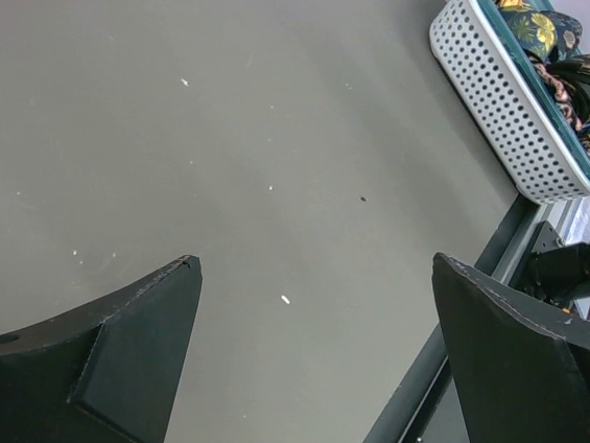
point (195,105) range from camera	322 millimetres
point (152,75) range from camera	310 millimetres
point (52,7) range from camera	286 millimetres
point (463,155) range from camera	511 millimetres
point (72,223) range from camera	249 millimetres
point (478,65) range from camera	501 millimetres
